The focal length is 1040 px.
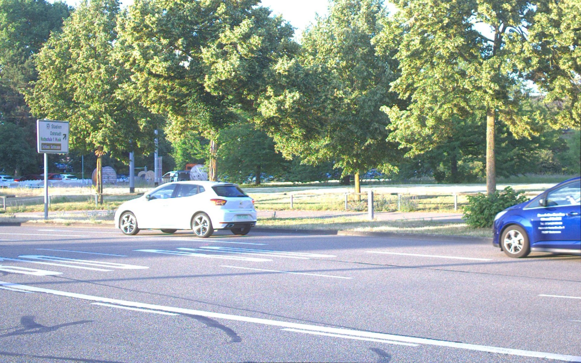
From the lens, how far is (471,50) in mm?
25707

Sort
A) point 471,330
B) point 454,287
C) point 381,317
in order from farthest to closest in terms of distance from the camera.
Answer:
point 454,287 > point 381,317 > point 471,330

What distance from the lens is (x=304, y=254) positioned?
2041 centimetres

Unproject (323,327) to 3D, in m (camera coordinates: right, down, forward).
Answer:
(0.36, 1.49, 10.45)

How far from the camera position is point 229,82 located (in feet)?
104

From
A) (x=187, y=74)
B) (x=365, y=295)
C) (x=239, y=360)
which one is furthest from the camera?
(x=187, y=74)

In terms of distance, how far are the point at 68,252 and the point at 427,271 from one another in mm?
7602

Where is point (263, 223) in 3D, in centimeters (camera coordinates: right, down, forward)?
(-63, 115, 2616)

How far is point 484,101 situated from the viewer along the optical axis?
25523 mm

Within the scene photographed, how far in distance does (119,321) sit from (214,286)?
3.45m

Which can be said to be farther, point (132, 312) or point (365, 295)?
point (365, 295)

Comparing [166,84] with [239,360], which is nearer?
[239,360]

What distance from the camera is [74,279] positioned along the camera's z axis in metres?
15.1

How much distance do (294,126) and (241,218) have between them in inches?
335

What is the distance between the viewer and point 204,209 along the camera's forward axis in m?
26.2

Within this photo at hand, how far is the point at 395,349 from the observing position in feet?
30.4

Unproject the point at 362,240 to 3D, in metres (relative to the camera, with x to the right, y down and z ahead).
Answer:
(1.76, 1.49, 24.66)

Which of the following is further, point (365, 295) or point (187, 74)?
point (187, 74)

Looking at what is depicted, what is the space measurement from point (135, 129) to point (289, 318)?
34865mm

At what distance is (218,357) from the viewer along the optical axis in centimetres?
866

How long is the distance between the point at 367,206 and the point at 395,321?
27.0 m

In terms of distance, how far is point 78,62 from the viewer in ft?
147

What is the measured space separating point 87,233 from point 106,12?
18.8 meters
